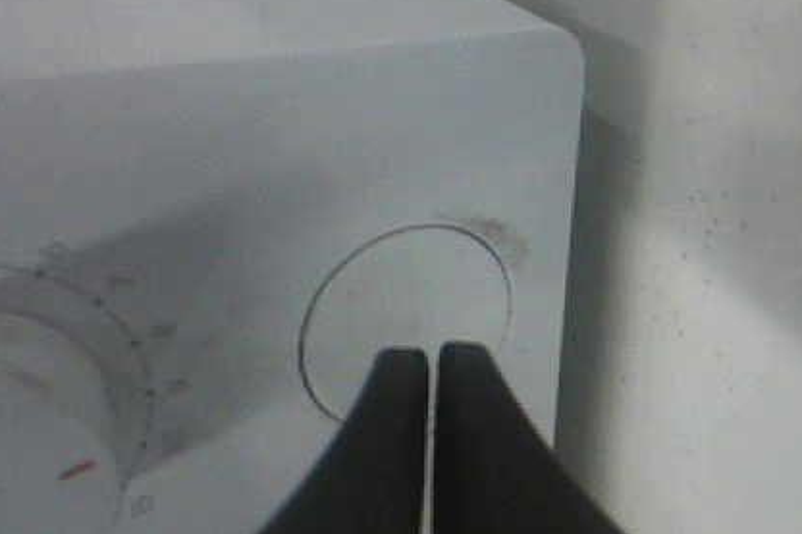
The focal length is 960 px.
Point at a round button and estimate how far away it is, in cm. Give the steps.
Position in the image: (421, 288)
Edge pixels: (301, 353), (502, 266)
Apparent span = √((502 − 301)² + (353 − 266)²) = 219 px
True span ≈ 3.4 cm
Depth = focal length × true span / apparent span = 960 × 3.4 / 219 = 14.9 cm
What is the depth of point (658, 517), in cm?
17.1
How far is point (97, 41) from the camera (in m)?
0.13
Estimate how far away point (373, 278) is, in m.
0.14
